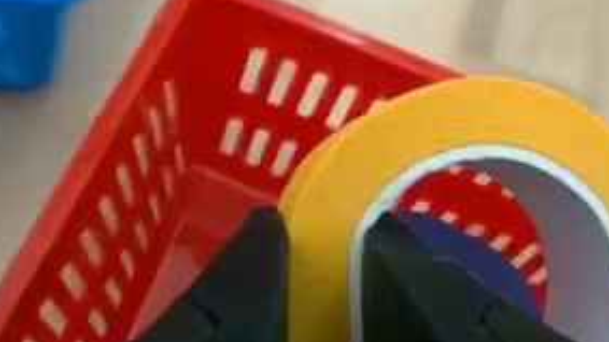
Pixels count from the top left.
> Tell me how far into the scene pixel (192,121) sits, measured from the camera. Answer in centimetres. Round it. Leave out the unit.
16
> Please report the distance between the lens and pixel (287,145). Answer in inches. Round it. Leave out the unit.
7
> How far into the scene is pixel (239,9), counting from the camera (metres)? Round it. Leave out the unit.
0.13
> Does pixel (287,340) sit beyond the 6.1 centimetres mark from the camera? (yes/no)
yes
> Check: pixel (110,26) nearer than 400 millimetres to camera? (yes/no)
yes
